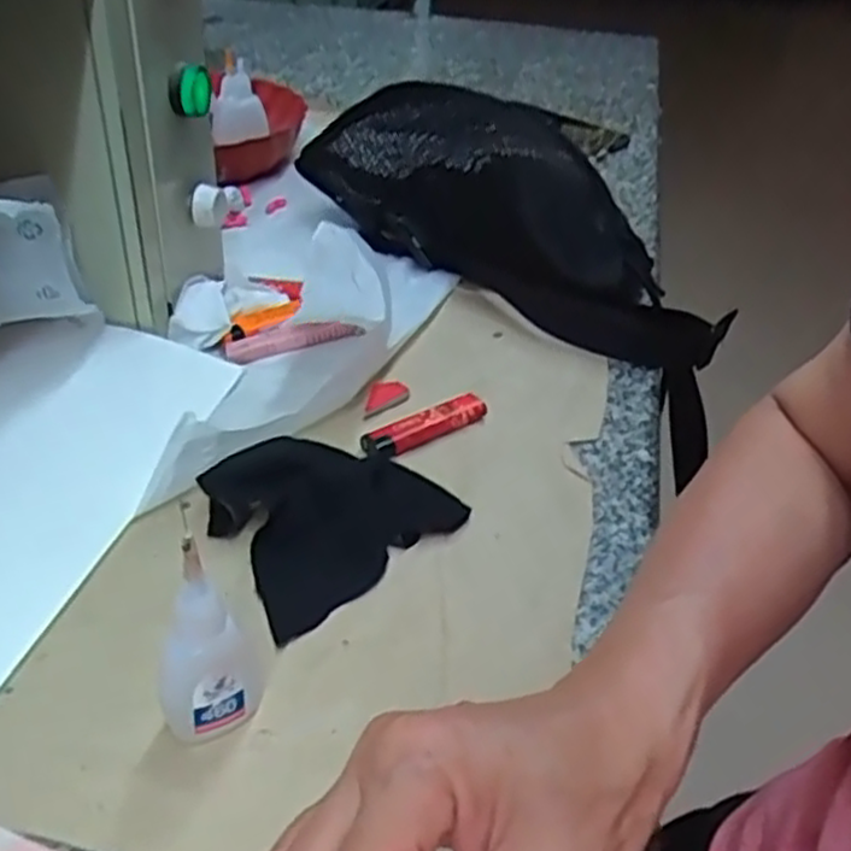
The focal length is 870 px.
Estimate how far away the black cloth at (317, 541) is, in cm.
41.0
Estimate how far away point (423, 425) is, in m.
0.476
